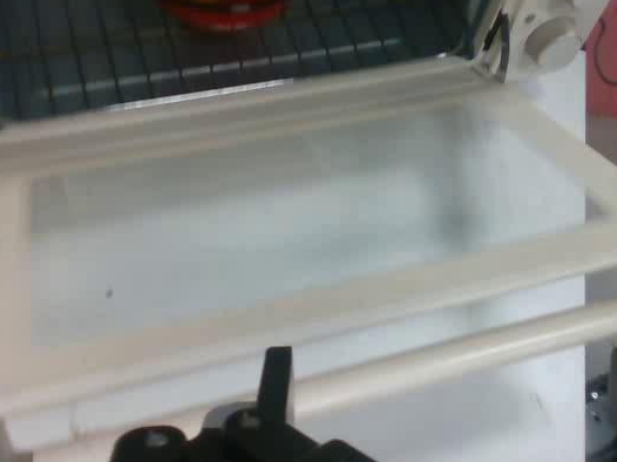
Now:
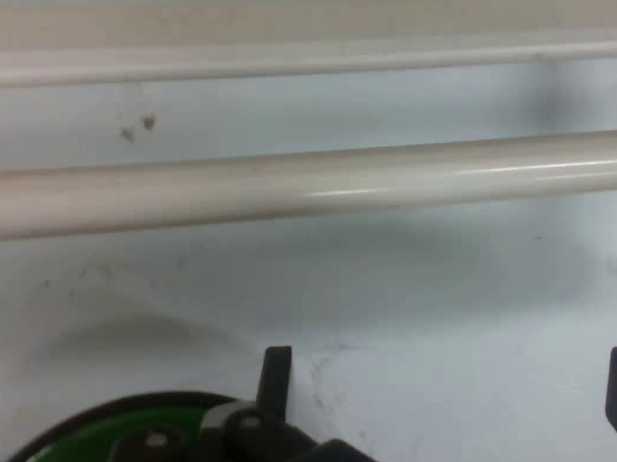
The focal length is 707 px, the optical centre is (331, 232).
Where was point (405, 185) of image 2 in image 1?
[394, 386]
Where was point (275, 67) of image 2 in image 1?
[310, 337]
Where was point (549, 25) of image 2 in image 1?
[459, 282]
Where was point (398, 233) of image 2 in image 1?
[388, 400]
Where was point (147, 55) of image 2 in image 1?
[237, 343]
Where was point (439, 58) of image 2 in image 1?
[401, 314]
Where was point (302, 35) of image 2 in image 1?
[321, 313]
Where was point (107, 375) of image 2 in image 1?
out of view
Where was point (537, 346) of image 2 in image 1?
out of view
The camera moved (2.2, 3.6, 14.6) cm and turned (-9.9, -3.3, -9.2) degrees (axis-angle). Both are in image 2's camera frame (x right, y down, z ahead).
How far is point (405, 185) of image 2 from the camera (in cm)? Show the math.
Match in image 1: (394, 386)
Lens distortion: small
With the camera's turn undone = (394, 386) rotated by (9.9, 3.3, 9.2) degrees = (418, 274)
Shift in y = 274 − 185 = 89 px
Pixels from centre = 274 − 232 = 42 px
Depth = (focal length × move down − pixels from centre × move ahead) / shift = (707 × 3.6 − 42 × 14.6) / 89 = (2545.2 − 613.2) / 89 = 1932 / 89 = 21.7 cm
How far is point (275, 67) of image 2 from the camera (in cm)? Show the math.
Match in image 1: (310, 337)
Lens distortion: small
With the camera's turn undone = (310, 337) rotated by (9.9, 3.3, 9.2) degrees = (344, 213)
Shift in y = 213 − 67 = 146 px
Pixels from centre = 213 − 232 = -19 px
Depth = (focal length × move down − pixels from centre × move ahead) / shift = (707 × 3.6 − (-19) × 14.6) / 146 = (2545.2 − (-277.4)) / 146 = 2822.6 / 146 = 19.3 cm
